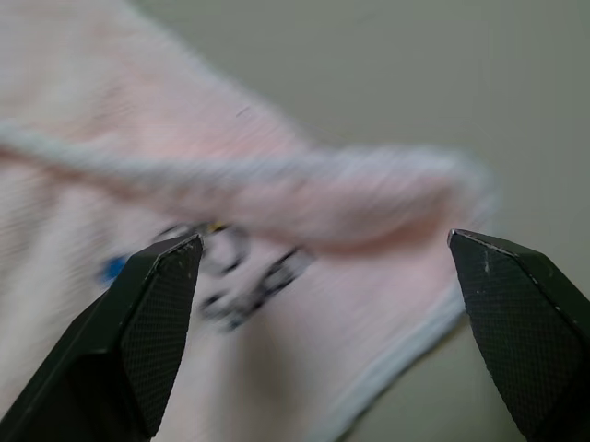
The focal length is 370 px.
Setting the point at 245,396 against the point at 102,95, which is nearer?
the point at 245,396

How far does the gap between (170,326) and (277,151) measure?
0.088 metres

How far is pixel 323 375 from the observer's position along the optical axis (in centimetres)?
11.6

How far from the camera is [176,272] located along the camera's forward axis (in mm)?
82

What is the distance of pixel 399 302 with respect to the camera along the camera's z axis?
125mm

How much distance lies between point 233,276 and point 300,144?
0.060 meters

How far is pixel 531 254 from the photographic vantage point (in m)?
0.077

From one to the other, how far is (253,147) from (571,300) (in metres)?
0.113

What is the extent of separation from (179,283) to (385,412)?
0.076 metres

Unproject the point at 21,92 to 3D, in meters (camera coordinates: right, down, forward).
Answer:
(-0.111, -0.052, 0.149)

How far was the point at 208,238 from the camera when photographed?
13.3cm

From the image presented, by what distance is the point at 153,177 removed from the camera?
0.138m

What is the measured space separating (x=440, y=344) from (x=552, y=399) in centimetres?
5.7

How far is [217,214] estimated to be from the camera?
13.4 cm

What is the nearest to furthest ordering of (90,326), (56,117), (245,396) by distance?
(90,326)
(245,396)
(56,117)

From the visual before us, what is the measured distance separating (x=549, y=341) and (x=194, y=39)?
18.8cm

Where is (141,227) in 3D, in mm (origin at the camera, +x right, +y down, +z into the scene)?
(-54, 3, 131)

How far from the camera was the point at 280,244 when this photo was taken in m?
0.132

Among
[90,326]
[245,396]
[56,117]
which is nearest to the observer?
[90,326]

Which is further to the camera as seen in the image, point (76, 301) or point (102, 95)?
point (102, 95)

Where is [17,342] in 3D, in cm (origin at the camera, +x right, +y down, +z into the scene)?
(-8.2, 3.7, 10.8)

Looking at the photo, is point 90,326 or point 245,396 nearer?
point 90,326

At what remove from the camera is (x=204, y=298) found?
0.125 meters
